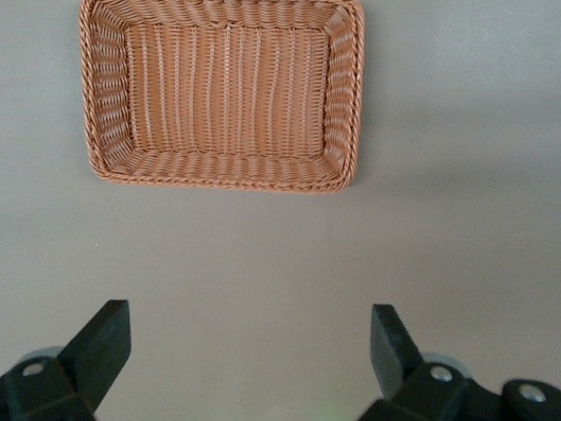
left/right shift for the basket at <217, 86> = 72 millimetres to the left
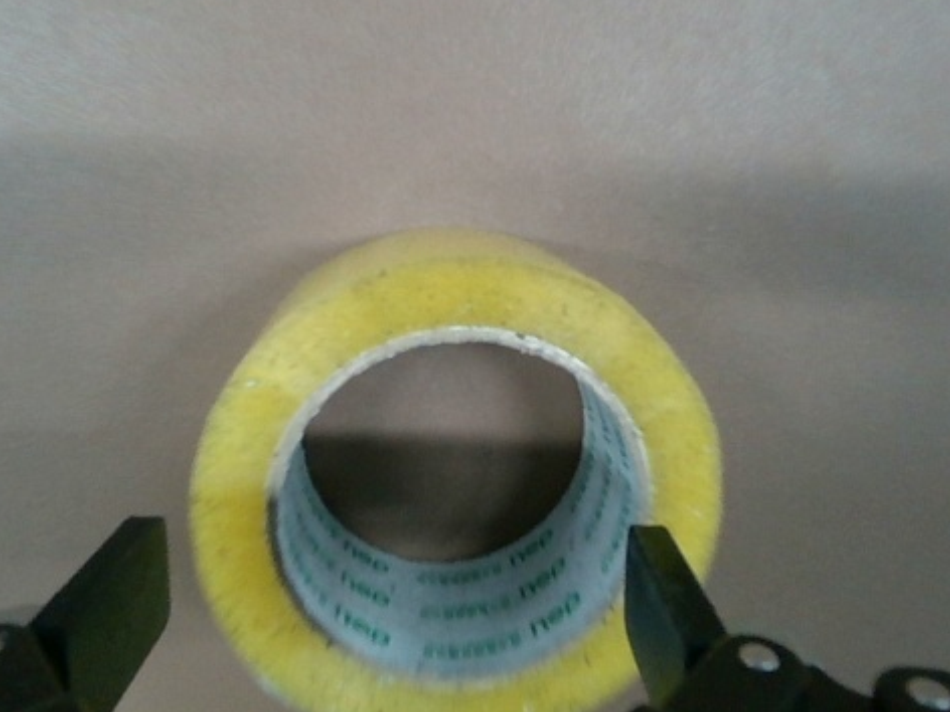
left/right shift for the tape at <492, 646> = 20 millimetres to the right
